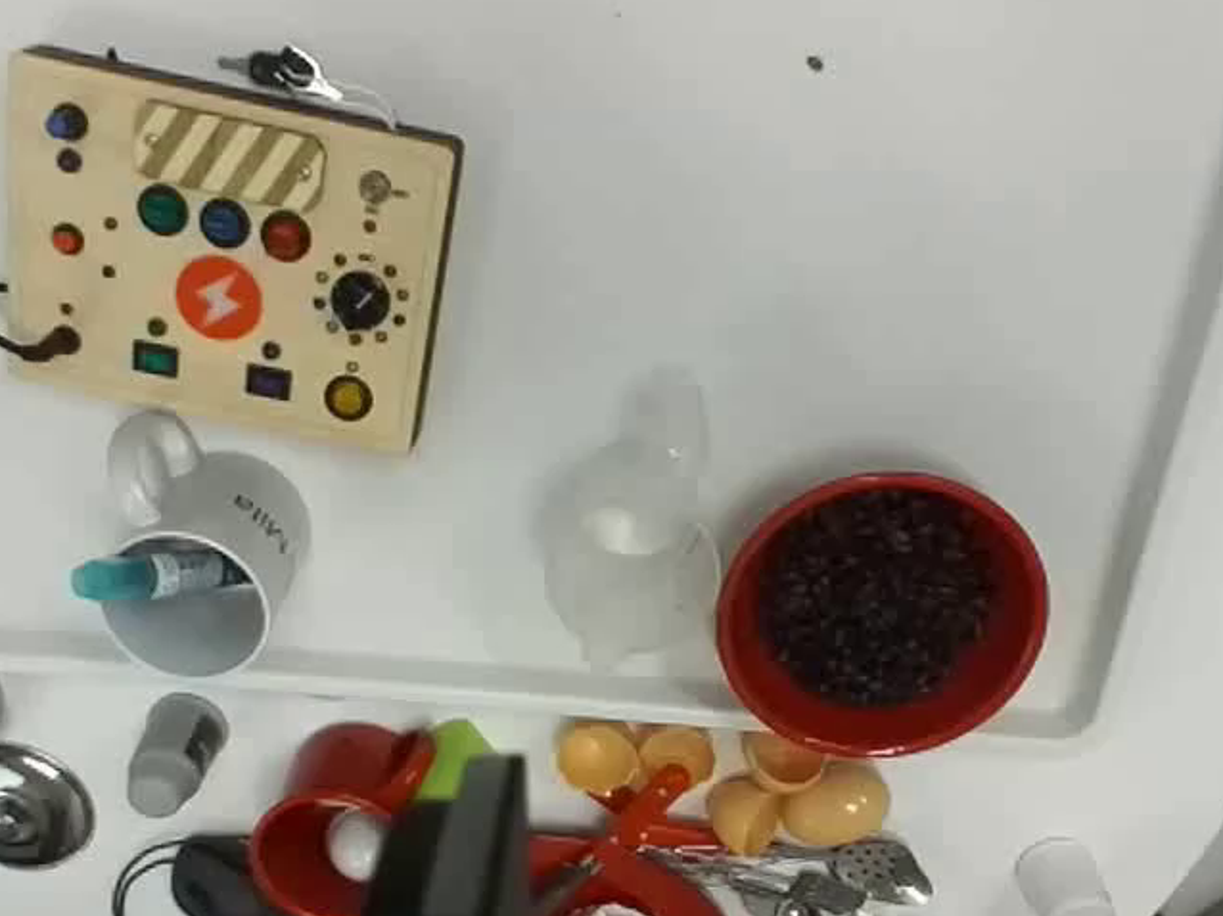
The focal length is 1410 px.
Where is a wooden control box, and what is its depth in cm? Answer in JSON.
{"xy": [223, 211], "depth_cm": 63.0}
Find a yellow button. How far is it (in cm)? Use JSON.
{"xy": [351, 399], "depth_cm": 67.0}
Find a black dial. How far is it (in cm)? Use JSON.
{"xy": [359, 294], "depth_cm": 64.3}
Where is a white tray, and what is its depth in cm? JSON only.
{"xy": [905, 236], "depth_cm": 65.0}
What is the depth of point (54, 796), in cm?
80.9
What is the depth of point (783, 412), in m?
0.693
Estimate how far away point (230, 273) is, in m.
0.644
